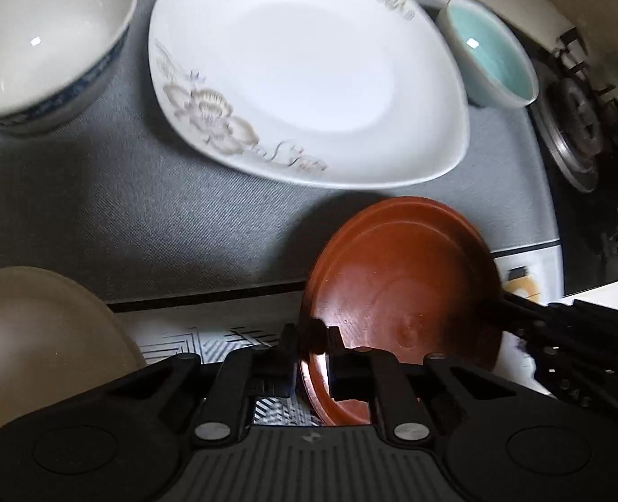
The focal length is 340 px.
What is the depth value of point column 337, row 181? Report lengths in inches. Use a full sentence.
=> The camera sees point column 337, row 181 at a depth of 6.0 in.
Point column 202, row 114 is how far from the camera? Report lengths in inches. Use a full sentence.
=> The range from the camera to point column 202, row 114 is 5.9 in.
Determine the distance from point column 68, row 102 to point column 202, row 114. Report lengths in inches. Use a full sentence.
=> Taking depth into account, point column 68, row 102 and point column 202, row 114 are 2.8 in apart.
